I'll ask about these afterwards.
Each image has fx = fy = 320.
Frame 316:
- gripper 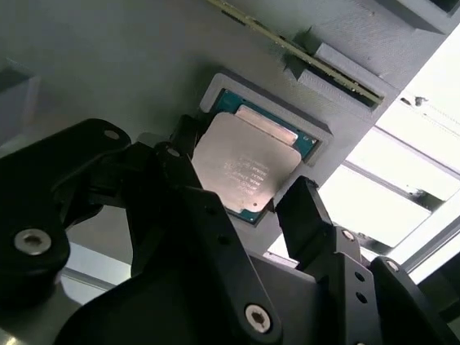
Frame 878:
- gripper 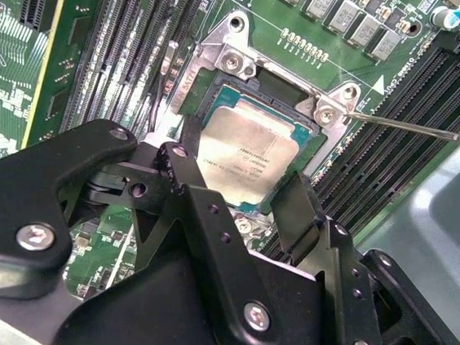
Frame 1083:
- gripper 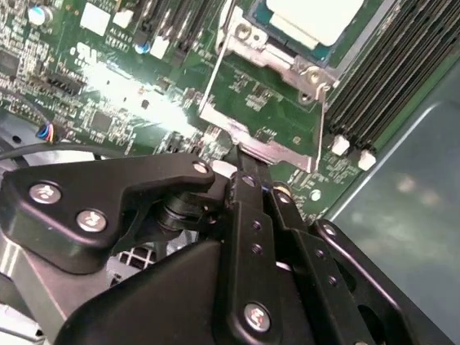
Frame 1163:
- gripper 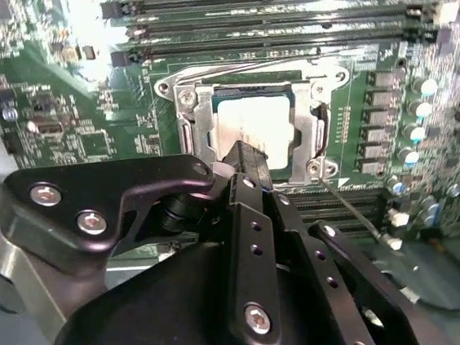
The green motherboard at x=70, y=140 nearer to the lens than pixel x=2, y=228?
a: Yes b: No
b
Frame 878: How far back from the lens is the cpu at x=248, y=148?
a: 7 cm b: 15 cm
b
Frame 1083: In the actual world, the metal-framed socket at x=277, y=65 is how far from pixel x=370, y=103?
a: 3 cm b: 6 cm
b
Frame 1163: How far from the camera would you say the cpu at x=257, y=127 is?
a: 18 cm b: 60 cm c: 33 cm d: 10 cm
a
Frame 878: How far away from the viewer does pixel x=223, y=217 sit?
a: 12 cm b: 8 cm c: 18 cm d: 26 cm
b
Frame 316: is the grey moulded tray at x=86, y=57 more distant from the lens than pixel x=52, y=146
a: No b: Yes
b
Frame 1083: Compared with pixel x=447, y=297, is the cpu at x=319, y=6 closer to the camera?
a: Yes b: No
b
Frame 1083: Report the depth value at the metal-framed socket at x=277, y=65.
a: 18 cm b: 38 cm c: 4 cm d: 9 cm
a
